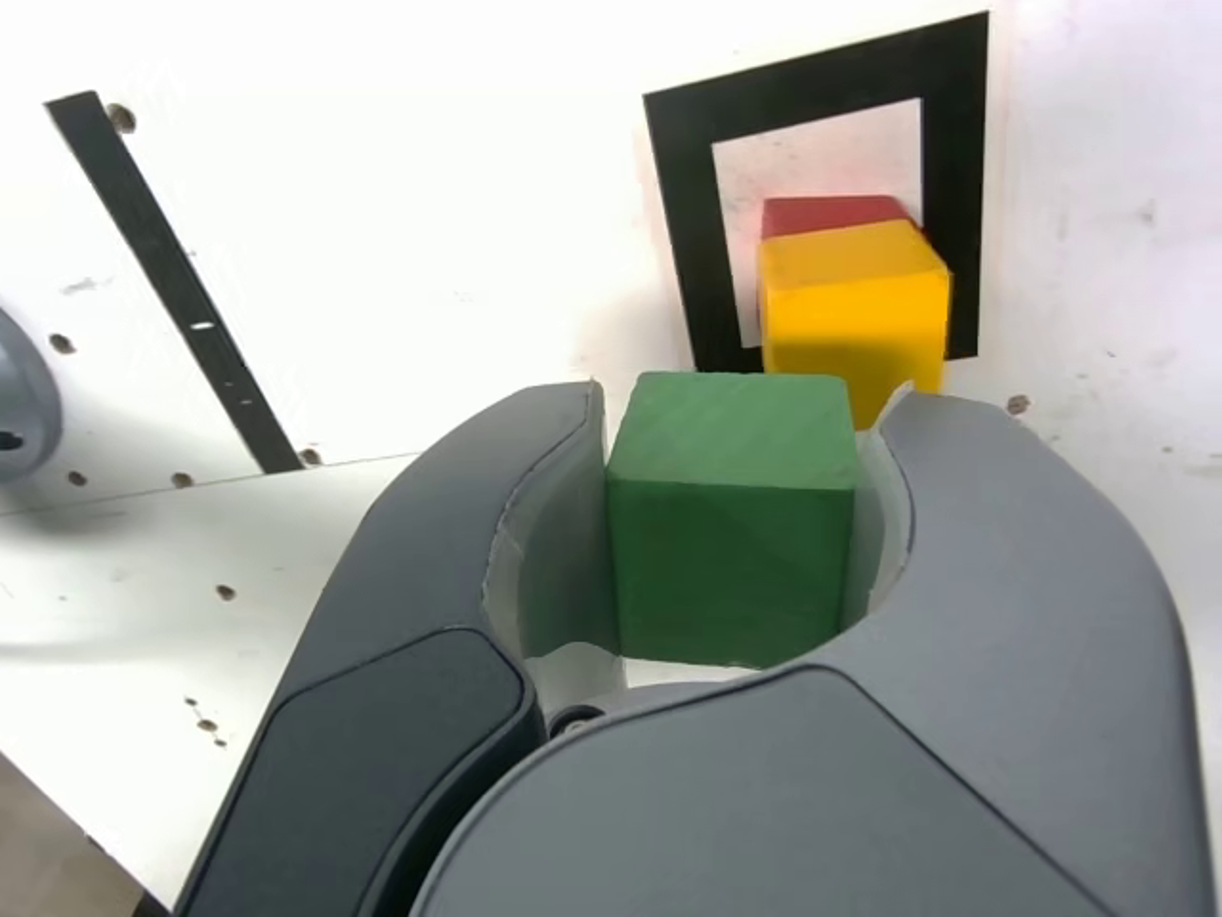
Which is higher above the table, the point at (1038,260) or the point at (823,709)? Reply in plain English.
The point at (823,709) is higher.
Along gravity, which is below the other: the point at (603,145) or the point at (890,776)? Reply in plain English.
The point at (603,145) is lower.
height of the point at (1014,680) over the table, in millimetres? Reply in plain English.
Its height is 203 millimetres.
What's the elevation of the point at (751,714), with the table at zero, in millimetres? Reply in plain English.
It's 207 millimetres up.
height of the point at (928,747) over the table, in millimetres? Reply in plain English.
Its height is 210 millimetres.
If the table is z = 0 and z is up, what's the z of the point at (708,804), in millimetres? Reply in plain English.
It's 215 millimetres up.
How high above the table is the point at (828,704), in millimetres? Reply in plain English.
Its height is 206 millimetres.
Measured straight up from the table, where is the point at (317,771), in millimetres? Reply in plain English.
It's 210 millimetres up.
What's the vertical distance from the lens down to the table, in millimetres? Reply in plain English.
The camera is at 246 millimetres.
